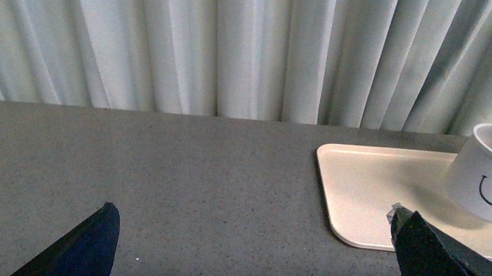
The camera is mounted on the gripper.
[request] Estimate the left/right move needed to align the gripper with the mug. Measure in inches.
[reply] Right by 10.4 in
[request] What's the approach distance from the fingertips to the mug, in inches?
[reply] Roughly 8.7 in
